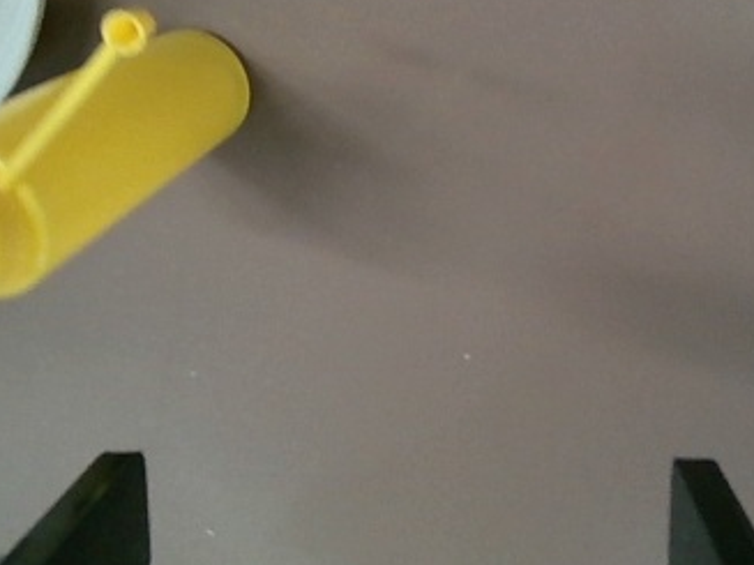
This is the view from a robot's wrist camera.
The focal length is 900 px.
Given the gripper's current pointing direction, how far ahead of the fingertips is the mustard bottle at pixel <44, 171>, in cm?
7.9 cm
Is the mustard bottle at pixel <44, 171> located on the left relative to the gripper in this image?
yes
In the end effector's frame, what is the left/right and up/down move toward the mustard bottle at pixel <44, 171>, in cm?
left by 10.3 cm; up by 4.6 cm
